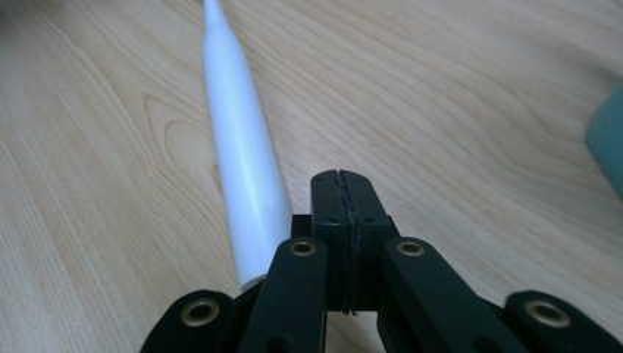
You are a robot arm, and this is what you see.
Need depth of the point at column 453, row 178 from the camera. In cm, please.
about 14.0cm
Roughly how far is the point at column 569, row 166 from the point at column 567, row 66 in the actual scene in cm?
about 6.3cm
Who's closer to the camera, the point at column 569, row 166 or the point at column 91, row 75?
the point at column 569, row 166
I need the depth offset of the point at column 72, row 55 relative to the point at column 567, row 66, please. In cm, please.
about 4.8cm
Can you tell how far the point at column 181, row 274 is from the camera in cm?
about 13.1cm
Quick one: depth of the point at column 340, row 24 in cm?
about 19.9cm
